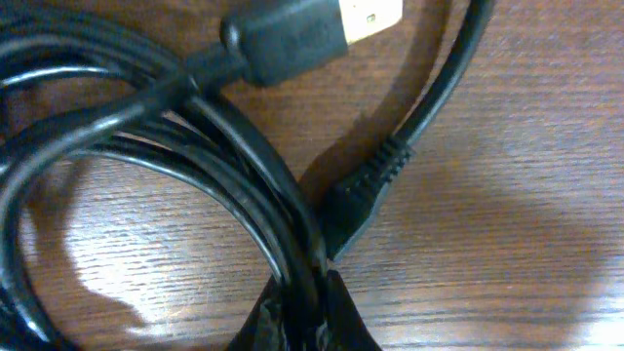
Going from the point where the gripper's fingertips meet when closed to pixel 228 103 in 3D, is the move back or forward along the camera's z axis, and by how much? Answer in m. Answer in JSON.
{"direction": "back", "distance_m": 0.018}

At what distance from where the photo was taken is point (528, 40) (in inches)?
3.41

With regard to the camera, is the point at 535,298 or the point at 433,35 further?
the point at 535,298

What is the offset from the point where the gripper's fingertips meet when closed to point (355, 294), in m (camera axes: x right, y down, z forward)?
(0.015, 0.007, 0.012)

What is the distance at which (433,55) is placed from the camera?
0.284 feet

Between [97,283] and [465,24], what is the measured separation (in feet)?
0.44

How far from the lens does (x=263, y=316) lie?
0.217ft

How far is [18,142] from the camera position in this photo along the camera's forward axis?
0.265 feet

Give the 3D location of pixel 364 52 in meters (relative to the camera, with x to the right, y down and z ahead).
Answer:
(0.014, -0.034, 0.086)

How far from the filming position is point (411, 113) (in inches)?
3.49

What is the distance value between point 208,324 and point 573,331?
13.4cm

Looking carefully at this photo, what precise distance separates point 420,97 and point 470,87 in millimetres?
15

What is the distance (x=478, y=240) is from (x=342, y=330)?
0.07 meters

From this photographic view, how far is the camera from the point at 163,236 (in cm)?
9.8

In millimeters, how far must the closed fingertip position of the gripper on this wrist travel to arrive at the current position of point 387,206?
34

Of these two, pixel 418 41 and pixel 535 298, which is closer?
pixel 418 41

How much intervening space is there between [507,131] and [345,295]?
0.223 ft

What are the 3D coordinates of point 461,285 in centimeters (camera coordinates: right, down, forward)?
(5.1, 3.8, 10.9)

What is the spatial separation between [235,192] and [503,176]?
0.266 feet

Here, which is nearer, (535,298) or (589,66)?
(589,66)

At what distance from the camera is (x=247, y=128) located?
0.256ft

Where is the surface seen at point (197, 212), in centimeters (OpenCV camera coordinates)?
(-3.5, 1.1, 9.6)

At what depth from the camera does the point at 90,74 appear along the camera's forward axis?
3.11 inches

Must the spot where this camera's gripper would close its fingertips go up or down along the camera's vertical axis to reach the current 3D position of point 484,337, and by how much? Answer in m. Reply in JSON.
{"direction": "down", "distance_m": 0.026}

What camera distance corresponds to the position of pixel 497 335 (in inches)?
4.56
